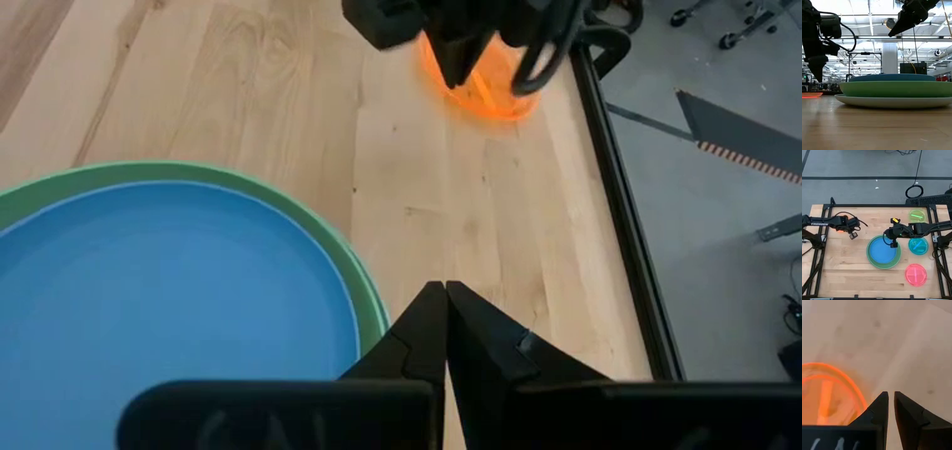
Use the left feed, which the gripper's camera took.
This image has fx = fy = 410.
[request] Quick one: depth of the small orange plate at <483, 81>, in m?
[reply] 0.458 metres
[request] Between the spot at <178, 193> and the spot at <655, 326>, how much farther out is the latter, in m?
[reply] 0.139 metres
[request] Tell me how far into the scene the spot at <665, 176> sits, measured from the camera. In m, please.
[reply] 1.967 metres
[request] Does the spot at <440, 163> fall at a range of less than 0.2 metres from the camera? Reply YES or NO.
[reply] NO
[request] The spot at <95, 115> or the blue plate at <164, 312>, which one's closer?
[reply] The blue plate at <164, 312>
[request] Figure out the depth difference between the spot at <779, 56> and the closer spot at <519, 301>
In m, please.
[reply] 2.900 metres
